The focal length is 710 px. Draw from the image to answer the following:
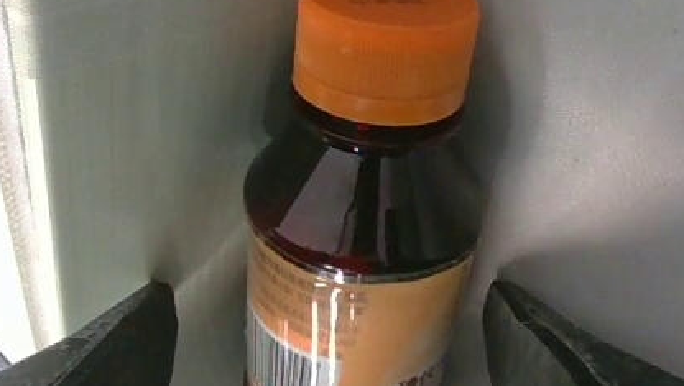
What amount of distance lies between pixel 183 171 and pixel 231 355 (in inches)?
2.33

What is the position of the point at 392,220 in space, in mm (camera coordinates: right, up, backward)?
(8, -5, -116)

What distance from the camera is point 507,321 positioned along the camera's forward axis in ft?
0.430

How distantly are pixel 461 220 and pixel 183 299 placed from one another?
63 mm

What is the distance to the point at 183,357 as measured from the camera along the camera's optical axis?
0.516ft

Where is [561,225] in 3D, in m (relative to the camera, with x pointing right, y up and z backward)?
(0.041, -0.006, -0.132)

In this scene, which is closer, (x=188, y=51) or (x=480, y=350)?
(x=188, y=51)

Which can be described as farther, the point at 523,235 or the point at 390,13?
the point at 523,235

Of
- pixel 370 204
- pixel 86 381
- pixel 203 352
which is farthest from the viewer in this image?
pixel 203 352

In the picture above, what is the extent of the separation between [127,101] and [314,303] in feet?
0.149

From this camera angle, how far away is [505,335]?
13.3 centimetres

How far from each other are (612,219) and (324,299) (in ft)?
0.170

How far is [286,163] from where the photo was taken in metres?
0.120

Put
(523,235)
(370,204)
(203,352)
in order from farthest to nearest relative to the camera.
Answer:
(203,352), (523,235), (370,204)

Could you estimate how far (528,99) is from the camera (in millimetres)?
126

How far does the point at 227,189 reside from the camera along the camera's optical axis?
13.7 cm

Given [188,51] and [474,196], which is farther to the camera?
[474,196]

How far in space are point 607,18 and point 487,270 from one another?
2.38 inches

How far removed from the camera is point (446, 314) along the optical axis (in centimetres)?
13.0

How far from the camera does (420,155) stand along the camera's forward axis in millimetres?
116

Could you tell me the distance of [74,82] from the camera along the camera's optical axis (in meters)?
0.098

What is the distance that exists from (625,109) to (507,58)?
2.3 centimetres

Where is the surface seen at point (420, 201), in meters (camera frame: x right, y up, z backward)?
(0.013, -0.001, -0.117)
